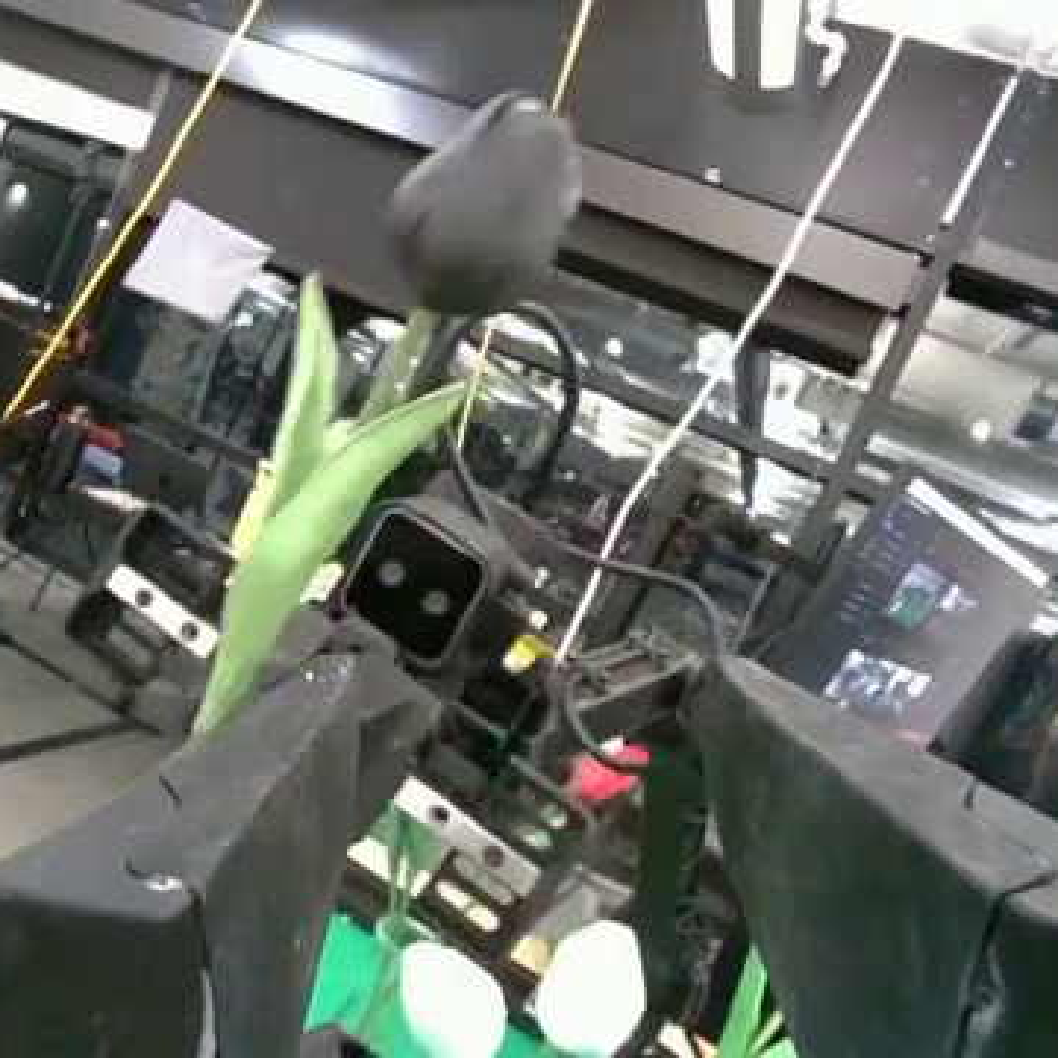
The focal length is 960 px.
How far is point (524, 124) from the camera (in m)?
0.185
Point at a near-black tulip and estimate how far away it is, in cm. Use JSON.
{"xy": [483, 204], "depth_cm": 18.4}
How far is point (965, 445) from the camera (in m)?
3.334
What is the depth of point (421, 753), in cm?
28.6
